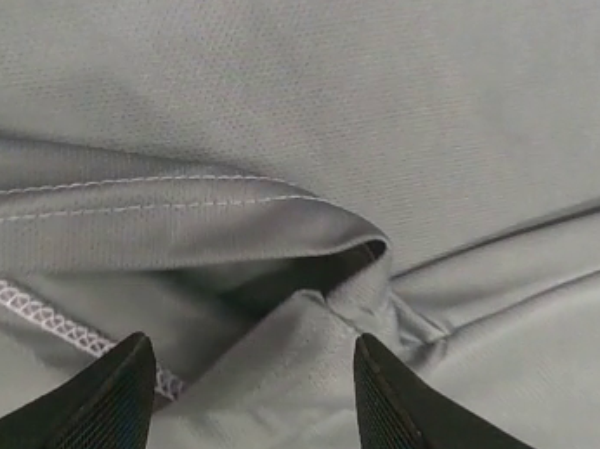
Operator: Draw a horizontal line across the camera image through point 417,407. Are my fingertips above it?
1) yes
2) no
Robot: 1) yes
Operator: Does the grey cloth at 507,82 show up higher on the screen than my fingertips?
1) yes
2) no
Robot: 1) yes
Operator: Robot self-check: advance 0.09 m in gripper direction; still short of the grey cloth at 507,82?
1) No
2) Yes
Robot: 1) No
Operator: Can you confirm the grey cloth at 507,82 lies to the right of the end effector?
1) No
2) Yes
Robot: 2) Yes
